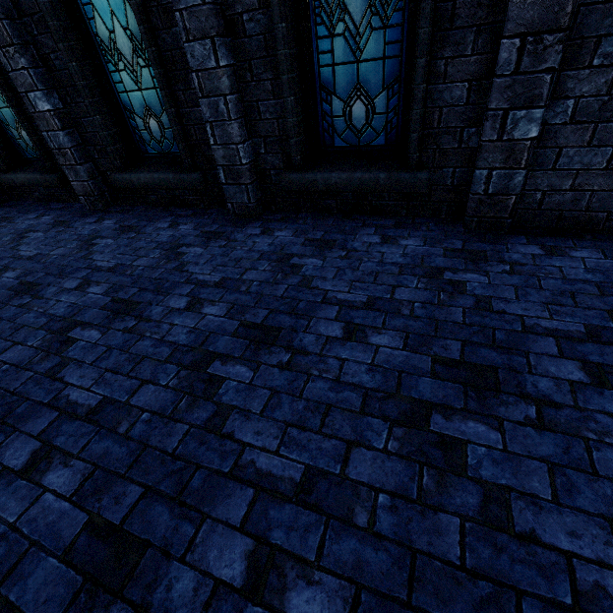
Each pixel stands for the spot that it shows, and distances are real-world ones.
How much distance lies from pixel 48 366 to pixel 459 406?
2982 millimetres

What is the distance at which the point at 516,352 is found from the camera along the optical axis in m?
2.06

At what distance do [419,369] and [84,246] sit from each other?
451cm

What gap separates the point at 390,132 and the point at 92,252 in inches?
156

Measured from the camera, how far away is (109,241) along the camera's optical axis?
14.1 feet

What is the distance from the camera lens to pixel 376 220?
151 inches

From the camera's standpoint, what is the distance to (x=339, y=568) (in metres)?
1.32

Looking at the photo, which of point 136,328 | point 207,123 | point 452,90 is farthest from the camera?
point 207,123

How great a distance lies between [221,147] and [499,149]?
9.85 feet

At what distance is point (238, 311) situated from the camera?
2749 mm

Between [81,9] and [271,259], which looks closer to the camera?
[271,259]

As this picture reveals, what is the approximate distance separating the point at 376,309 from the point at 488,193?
5.84ft

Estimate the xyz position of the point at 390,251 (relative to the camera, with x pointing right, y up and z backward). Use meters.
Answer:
(0.86, 0.57, -3.24)

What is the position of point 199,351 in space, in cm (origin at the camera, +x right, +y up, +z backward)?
(-82, -35, -241)

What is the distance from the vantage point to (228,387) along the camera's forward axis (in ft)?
6.94

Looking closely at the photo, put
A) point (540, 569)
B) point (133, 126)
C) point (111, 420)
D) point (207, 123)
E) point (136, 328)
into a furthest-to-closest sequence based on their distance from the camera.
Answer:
point (133, 126), point (207, 123), point (136, 328), point (111, 420), point (540, 569)

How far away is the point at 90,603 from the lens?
1.32 m

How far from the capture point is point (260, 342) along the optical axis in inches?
95.0

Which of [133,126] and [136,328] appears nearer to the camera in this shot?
[136,328]

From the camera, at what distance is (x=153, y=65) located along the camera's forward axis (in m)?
3.67

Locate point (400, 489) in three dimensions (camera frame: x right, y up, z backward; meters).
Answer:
(0.45, -0.88, -1.52)

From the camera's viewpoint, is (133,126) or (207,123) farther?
(133,126)

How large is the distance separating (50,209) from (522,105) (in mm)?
7239
